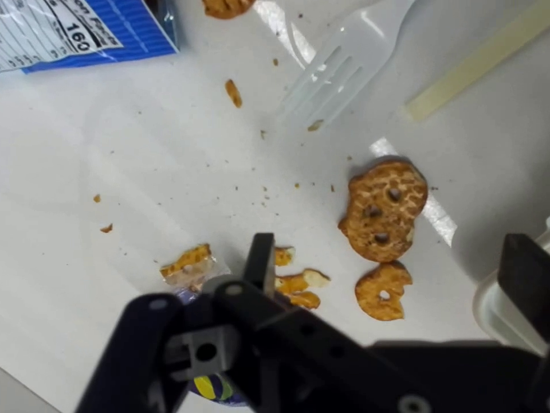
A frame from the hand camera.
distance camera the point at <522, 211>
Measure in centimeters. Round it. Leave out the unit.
21
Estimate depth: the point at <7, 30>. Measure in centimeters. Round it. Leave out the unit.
19
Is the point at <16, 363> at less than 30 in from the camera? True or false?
true
